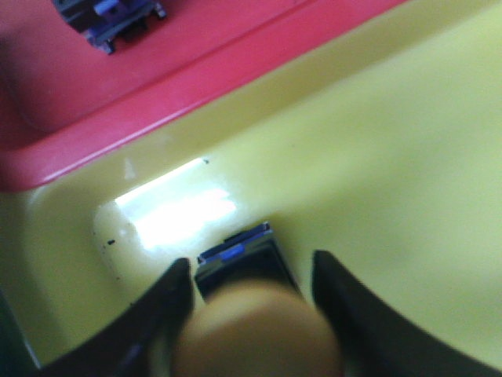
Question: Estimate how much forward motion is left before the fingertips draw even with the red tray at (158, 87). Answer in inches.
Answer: Approx. 1.5 in

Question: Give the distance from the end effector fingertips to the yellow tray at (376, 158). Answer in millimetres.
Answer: Approx. 79 mm

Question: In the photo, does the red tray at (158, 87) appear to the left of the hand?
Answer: Yes

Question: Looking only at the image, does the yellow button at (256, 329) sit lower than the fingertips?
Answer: Yes

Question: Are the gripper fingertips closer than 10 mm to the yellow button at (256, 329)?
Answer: No

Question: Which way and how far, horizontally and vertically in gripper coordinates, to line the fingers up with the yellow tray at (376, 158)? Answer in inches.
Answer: Right 2.0 in, up 0.9 in

